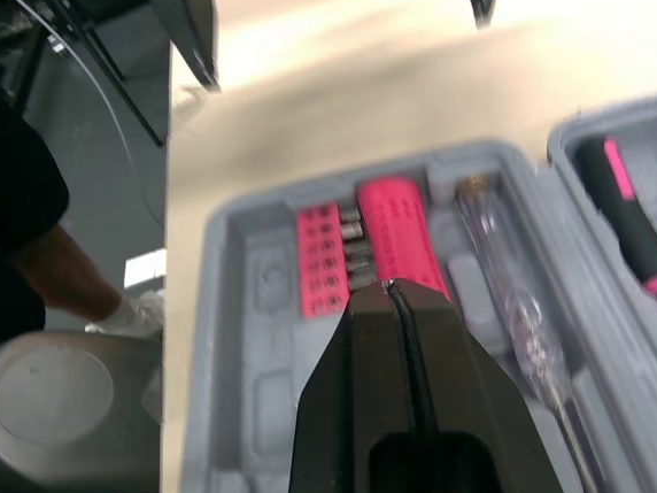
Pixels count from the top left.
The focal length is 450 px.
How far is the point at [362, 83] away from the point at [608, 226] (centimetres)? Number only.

14.6

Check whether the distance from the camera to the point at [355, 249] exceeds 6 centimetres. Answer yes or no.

Yes.

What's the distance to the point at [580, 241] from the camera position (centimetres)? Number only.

13.7

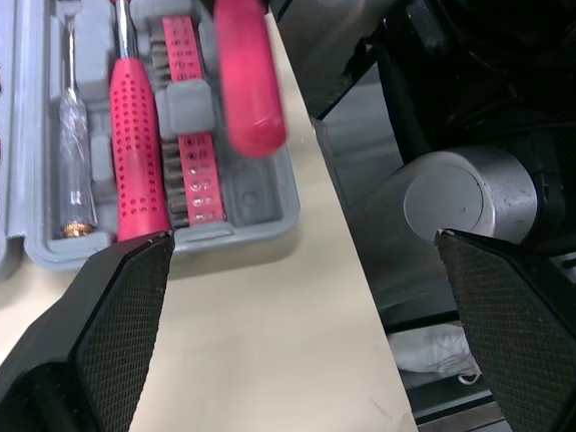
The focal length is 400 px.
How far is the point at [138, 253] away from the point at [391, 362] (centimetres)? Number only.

13.2

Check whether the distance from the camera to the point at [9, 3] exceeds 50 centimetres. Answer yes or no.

No.

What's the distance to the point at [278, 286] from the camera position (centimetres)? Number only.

17.7

